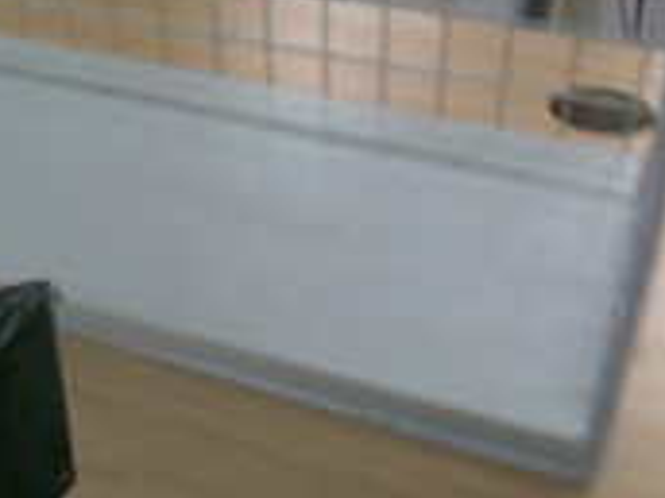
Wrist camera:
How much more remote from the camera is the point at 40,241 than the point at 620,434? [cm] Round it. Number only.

6

